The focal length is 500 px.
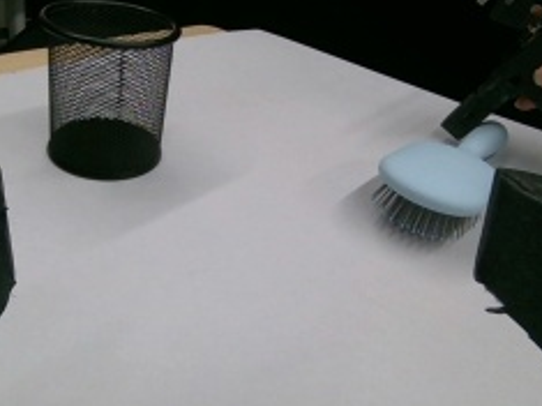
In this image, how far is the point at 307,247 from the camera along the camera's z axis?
31.9 centimetres

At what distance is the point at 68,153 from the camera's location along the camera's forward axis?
32.2 centimetres

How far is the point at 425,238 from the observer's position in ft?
1.175

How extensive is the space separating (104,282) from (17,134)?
6.71 inches

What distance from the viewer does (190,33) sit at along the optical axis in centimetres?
70.9

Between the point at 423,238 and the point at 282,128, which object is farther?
the point at 282,128

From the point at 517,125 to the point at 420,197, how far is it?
0.334 meters

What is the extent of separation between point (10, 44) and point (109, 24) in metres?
0.899

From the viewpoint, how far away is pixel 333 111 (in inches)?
20.38

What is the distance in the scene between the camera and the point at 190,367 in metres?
0.224

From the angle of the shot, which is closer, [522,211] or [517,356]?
[522,211]

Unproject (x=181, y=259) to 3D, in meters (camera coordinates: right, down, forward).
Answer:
(-0.052, 0.032, 0.283)

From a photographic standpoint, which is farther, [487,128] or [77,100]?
[487,128]

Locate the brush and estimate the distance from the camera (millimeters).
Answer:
(439, 174), 344 millimeters

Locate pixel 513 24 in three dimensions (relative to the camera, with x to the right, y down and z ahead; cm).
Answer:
(19.9, -14.9, 43.4)

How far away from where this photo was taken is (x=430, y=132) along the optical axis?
1.732 feet

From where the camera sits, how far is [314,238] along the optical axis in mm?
329

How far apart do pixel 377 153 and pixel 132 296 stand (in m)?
0.280
